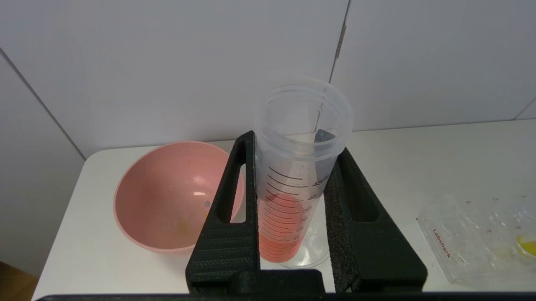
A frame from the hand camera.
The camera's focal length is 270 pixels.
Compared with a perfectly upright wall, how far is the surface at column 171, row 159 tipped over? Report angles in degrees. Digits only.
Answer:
19
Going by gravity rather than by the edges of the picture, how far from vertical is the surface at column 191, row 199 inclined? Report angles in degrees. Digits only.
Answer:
78
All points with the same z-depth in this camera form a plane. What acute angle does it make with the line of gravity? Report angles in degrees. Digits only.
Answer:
51
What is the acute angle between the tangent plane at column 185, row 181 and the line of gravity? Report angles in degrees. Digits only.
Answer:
46
